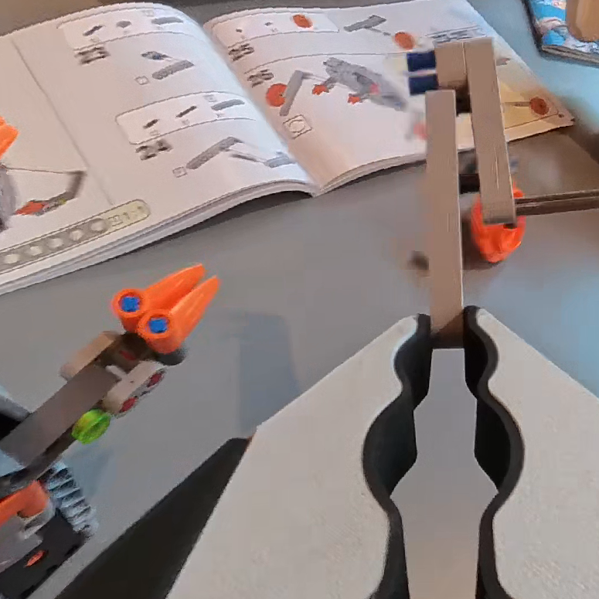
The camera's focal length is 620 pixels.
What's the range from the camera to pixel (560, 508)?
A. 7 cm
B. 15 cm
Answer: A. 7 cm
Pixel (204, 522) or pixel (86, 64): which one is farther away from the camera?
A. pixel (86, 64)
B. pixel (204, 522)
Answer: A. pixel (86, 64)
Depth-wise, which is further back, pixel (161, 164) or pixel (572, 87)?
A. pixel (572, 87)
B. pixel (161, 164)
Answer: A. pixel (572, 87)
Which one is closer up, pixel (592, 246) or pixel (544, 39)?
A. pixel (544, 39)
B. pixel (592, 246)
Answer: B. pixel (592, 246)
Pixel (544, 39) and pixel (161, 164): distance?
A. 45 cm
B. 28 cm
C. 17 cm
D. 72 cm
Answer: B. 28 cm
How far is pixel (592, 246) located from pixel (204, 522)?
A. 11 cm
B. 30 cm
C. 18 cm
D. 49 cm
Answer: B. 30 cm
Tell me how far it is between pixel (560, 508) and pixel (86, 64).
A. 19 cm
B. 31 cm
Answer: B. 31 cm
